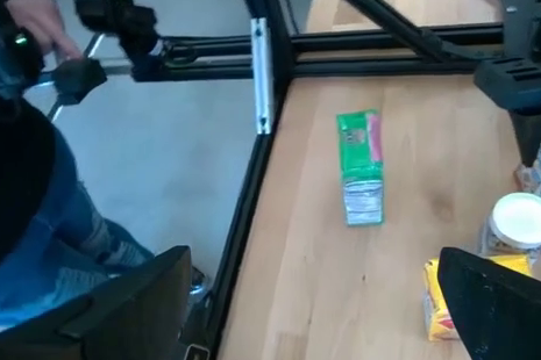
Which side edge, left or right, could the green box at (358, 126) reach with the shorter sideways trip?
1) left
2) right
2)
In a horizontally flipped, selfie-style version of this photo, is the green box at (358, 126) on the right or left?
1) right
2) left
2)
